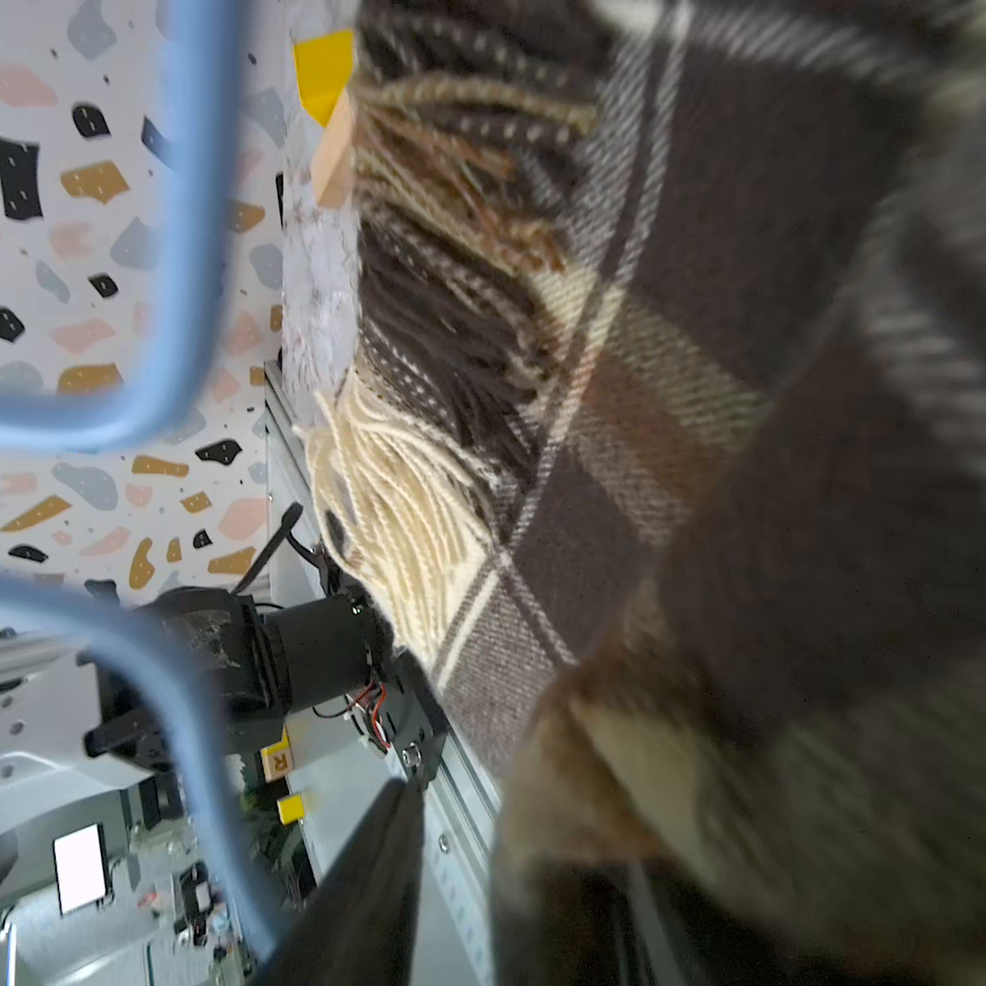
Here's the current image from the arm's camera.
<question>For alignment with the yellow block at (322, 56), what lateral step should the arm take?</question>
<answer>10.5 cm to the left</answer>
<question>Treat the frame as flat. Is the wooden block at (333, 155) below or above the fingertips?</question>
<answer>above</answer>
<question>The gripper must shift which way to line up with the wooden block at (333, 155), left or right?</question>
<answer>left</answer>
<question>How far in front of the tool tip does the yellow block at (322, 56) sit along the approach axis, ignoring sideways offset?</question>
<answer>around 29.2 cm</answer>
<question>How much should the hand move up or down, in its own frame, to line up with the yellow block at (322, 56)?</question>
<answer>14.9 cm up</answer>
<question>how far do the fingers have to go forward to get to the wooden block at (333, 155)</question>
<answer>around 28.9 cm</answer>
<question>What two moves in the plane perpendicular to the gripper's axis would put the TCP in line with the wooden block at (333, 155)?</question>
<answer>10.5 cm to the left, 10.6 cm up</answer>
